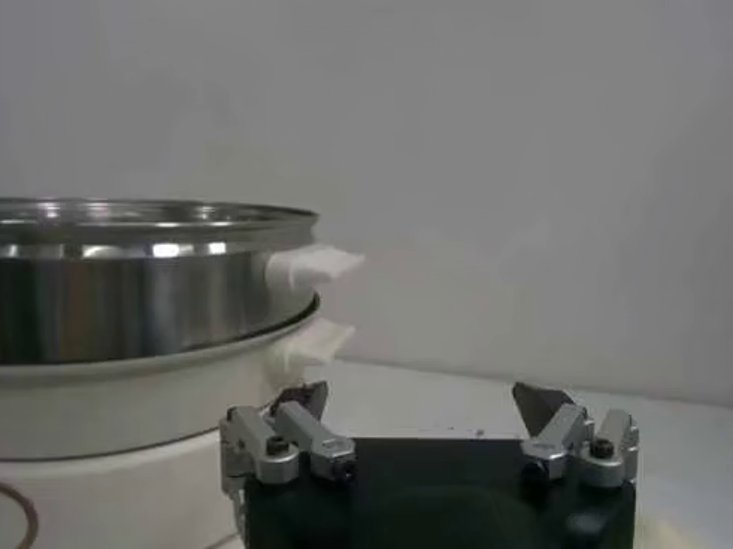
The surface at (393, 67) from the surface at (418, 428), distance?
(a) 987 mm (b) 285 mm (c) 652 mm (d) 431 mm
(d)
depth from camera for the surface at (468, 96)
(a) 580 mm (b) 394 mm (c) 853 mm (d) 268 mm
(a)
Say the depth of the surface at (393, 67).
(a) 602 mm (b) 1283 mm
(a)
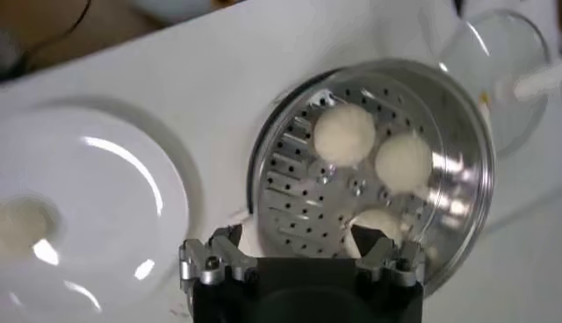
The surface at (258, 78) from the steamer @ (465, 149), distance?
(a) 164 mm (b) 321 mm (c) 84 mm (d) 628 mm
(b)
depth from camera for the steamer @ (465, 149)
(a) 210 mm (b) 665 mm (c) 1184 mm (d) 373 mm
(d)
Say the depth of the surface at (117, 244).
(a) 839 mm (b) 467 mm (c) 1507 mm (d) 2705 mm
(b)
